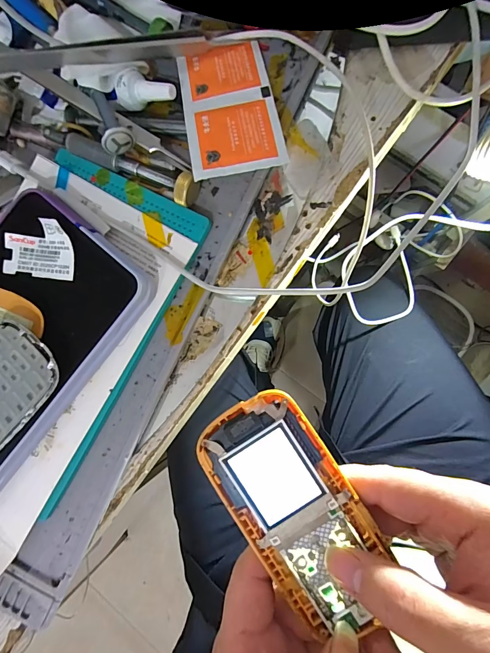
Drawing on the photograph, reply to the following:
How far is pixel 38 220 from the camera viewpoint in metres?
0.196

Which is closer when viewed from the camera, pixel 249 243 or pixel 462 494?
pixel 462 494

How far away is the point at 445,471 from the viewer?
0.366m

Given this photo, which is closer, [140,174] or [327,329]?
[140,174]

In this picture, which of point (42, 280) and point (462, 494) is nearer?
point (462, 494)

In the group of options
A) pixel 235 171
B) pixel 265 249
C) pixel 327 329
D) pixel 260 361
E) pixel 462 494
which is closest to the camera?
pixel 462 494

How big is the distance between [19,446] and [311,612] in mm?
168

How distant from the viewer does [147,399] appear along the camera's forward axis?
19.7 centimetres

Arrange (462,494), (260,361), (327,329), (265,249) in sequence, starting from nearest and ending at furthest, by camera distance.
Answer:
(462,494), (265,249), (327,329), (260,361)

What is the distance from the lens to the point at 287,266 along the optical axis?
7.88 inches

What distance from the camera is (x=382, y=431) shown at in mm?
394

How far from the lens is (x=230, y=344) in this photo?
20.1 cm

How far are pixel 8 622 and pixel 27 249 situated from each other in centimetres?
22.2

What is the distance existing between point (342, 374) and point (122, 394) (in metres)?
0.322

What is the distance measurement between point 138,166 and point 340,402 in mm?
362

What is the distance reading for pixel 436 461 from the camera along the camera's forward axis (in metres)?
0.371

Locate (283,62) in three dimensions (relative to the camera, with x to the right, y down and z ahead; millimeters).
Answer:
(23, -156, 203)

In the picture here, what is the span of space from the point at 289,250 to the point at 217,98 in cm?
9.4

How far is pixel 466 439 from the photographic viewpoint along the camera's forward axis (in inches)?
14.37

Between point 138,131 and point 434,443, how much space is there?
39.6 cm

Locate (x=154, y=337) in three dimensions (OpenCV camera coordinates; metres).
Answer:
(-0.053, 0.006, 0.201)

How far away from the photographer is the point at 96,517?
7.67 inches

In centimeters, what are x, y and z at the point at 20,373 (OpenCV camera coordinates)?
(-12.1, 2.5, 18.5)
